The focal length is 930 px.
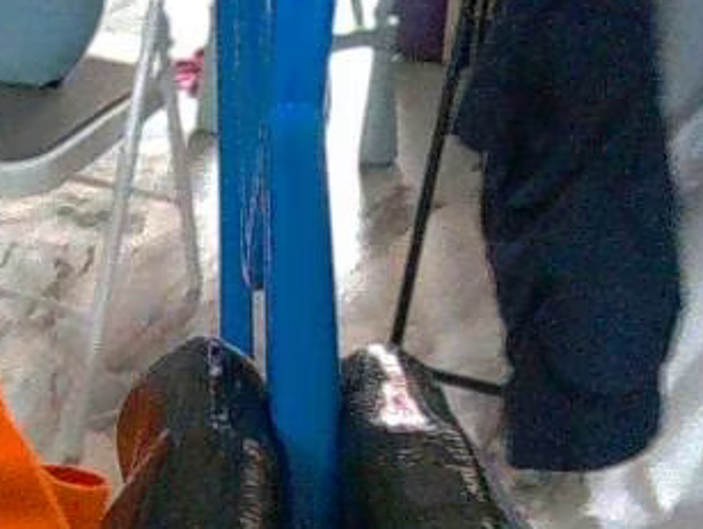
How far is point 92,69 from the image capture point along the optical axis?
1.126 metres

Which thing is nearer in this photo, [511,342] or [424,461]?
[424,461]

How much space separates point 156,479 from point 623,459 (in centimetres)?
70.7

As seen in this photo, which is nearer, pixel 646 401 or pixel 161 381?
pixel 161 381

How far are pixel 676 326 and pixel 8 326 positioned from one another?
0.911 meters

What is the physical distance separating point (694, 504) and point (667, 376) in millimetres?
114

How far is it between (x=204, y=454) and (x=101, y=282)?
103.9 centimetres

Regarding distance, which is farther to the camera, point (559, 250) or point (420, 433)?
point (559, 250)

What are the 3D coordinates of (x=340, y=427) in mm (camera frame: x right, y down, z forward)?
(-1, 14, 77)

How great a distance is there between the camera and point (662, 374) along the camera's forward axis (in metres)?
0.705

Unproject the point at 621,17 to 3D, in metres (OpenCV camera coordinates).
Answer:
(0.166, -0.153, 0.629)

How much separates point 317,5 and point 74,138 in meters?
0.940

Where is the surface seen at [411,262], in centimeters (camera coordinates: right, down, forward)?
(7.3, 0.0, 120.5)

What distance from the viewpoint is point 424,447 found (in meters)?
0.072

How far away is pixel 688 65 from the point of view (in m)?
0.733

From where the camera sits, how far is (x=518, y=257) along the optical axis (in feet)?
2.319

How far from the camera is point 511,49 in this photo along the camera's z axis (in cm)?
68.4

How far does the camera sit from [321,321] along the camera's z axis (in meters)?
0.078

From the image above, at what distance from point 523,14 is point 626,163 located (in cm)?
12.4

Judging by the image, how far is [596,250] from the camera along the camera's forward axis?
0.663m

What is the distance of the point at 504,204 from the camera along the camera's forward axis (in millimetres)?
724
